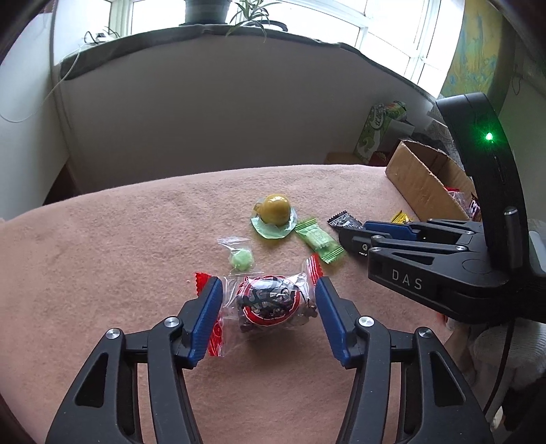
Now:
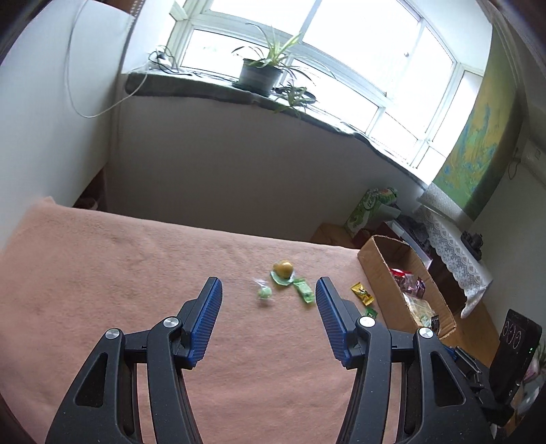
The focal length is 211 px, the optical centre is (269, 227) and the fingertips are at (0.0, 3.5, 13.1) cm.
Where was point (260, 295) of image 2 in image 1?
[233, 269]
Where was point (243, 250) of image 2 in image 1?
[202, 195]
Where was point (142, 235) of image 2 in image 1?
[63, 219]
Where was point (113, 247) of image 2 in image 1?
[36, 247]
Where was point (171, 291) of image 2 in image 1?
[90, 287]
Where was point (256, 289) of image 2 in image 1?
[226, 258]
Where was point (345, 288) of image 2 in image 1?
[384, 221]
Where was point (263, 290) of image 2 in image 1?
[235, 258]
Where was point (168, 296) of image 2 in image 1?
[90, 292]
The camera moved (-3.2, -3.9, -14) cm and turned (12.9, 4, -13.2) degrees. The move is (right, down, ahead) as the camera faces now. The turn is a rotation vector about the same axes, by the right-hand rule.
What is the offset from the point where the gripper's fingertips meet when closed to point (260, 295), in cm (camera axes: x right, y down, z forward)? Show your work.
Match in image 1: (233, 269)
Lens distortion: small
Corrected for the turn = (233, 269) rotated by (-12.9, -4, 13.2) degrees = (199, 310)
Parallax in x = 199 - 260 = -61 px
Pixels from centre = 199 - 269 = -70 px
Depth = (focal length × move right - pixels from centre × move ahead) / parallax = (211 × (-3.2) - (-70) × (-14)) / (-61) = (-675.2 - 980) / (-61) = -1655.2 / (-61) = 27.1 cm
Right of the camera ≈ -1.2 cm
Down from the camera ≈ 9.2 cm
From the fingertips = (right, down, depth) - fingertips = (-1.2, 9.2, 27.1) - (0.0, 3.5, 13.1) = (-1.2, 5.7, 14.0) cm
Would the fingertips close on that exact spot? no
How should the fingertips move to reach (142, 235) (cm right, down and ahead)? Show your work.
Match in image 1: (63, 219)
Lens distortion: too large to triangulate
Depth ≈ 26.7 cm
Right of the camera ≈ -18.5 cm
Down from the camera ≈ 1.2 cm
From the fingertips = (right, down, depth) - fingertips = (-18.5, 1.2, 26.7) - (0.0, 3.5, 13.1) = (-18.5, -2.3, 13.6) cm
Would the fingertips close on that exact spot? no
